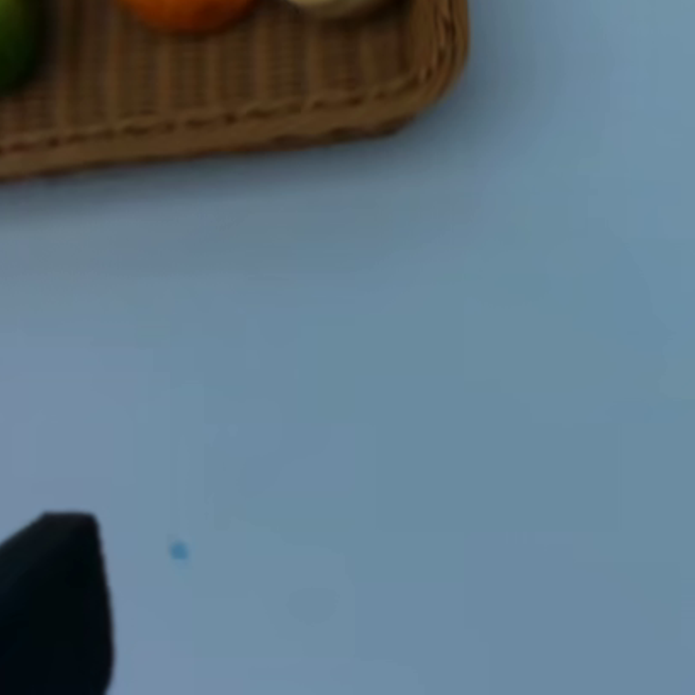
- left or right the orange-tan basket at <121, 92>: left
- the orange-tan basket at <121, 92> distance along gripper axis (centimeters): 40.1
